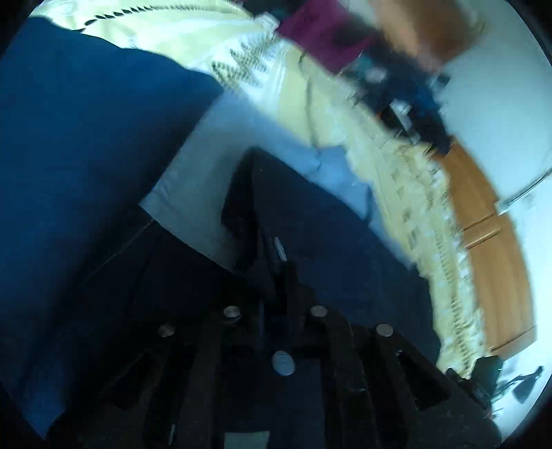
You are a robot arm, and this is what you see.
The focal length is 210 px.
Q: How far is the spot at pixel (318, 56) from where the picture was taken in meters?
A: 0.987 m
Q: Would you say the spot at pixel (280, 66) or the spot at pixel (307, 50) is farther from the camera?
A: the spot at pixel (307, 50)
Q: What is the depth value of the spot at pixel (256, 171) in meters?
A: 0.165 m
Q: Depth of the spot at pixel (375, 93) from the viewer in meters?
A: 1.100 m
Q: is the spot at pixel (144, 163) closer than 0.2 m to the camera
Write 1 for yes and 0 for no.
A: 1
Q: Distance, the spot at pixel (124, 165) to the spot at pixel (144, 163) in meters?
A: 0.013 m
